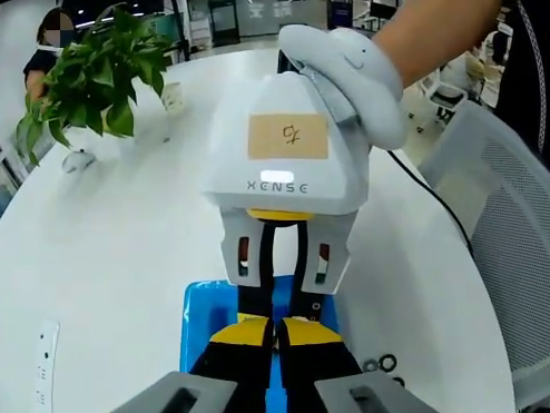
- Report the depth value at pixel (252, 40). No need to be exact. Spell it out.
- Four hundred ninety centimetres.
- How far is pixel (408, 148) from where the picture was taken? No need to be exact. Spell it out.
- One hundred sixty-six centimetres.
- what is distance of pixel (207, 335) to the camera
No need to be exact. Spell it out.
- Nineteen centimetres.
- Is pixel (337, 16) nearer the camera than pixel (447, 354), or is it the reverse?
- Pixel (447, 354).
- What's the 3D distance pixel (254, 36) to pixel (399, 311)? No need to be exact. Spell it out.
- Six hundred thirty-six centimetres.
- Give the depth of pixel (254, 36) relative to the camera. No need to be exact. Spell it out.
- Four hundred seventy-seven centimetres.
